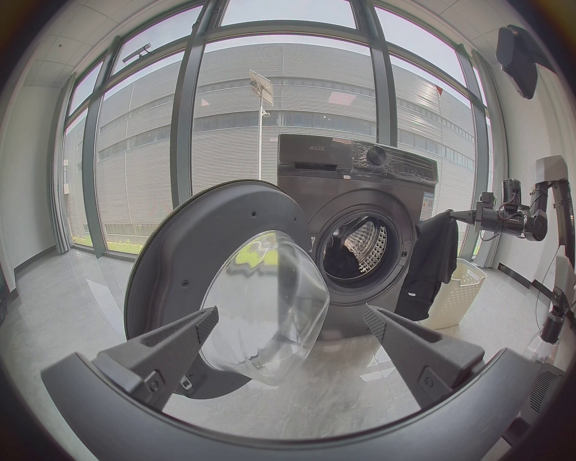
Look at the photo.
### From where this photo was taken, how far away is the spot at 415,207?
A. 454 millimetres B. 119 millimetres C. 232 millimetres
A

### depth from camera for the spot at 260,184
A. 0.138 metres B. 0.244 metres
B

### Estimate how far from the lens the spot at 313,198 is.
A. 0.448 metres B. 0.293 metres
A

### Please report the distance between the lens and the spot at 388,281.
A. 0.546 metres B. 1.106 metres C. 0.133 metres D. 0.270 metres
A

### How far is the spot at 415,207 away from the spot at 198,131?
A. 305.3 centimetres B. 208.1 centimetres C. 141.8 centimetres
C

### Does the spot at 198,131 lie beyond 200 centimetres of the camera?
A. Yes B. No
B

